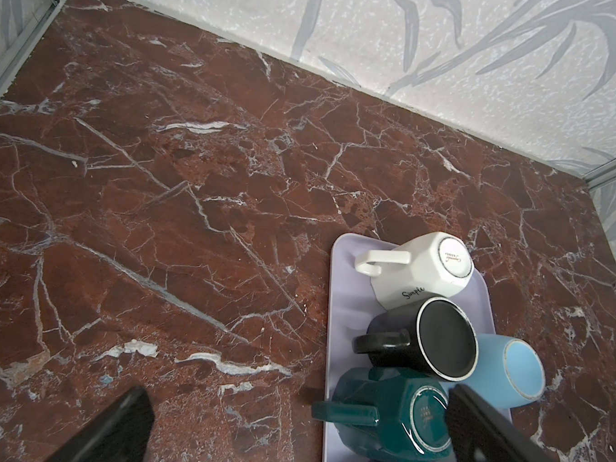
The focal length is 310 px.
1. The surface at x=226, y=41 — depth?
51 cm
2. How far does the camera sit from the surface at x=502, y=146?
70 cm
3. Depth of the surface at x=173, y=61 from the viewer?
46 cm
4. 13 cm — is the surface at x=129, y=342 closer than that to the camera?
no
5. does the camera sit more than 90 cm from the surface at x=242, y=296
no
